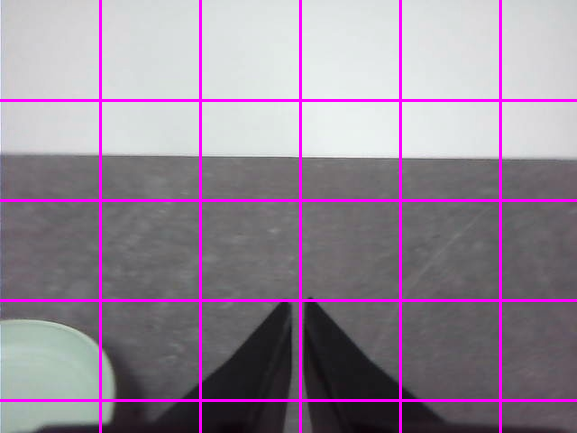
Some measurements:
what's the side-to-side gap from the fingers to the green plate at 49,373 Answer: About 17.0 cm left, I think.
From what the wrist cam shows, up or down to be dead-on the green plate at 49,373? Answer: In the picture, down.
